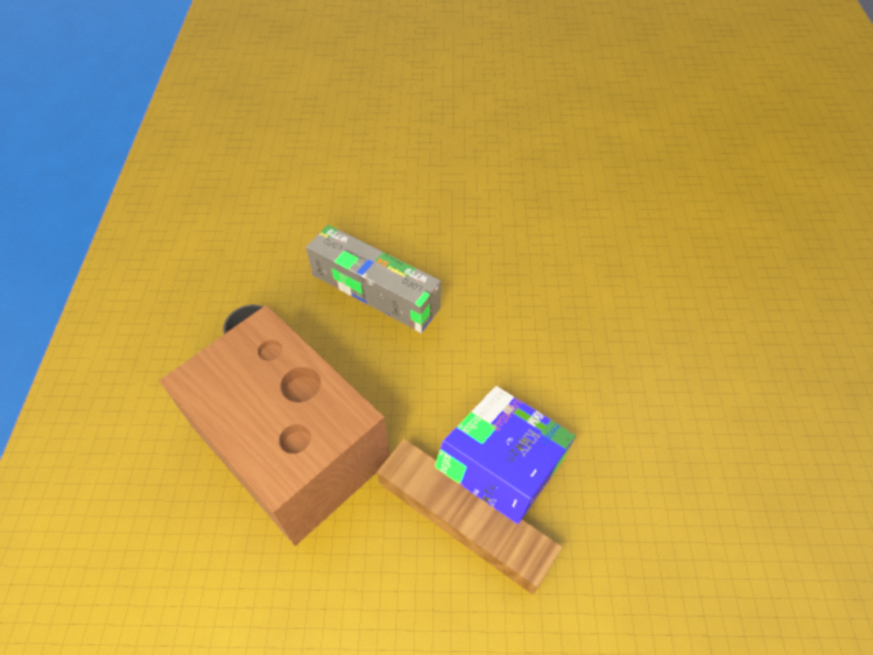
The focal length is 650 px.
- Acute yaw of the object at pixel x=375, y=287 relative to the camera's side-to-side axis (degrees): 32°
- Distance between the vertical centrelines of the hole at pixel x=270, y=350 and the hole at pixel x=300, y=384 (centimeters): 3.7 cm
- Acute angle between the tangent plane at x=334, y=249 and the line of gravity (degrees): 90°
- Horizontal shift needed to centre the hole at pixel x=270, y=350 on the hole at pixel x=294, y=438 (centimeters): 7.3 cm
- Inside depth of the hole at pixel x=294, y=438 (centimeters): 1.1 cm
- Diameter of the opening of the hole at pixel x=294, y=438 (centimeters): 2.1 cm
